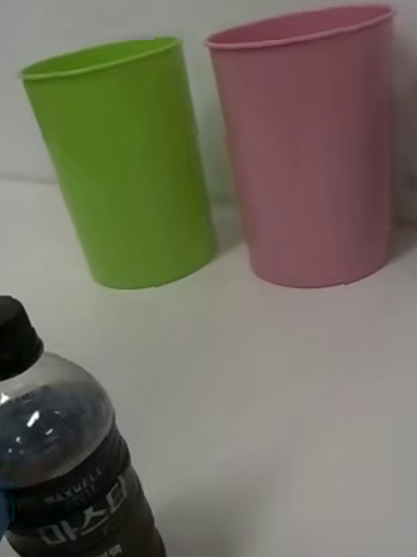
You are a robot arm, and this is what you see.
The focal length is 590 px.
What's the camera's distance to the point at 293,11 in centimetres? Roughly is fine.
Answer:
The depth is 61 cm.
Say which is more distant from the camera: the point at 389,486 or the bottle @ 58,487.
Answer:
That would be the point at 389,486.
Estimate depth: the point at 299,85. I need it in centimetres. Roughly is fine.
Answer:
About 47 cm.
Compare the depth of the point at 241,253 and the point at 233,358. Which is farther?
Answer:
The point at 241,253 is more distant.
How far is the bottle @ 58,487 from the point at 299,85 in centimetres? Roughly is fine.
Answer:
Best guess: 36 cm.
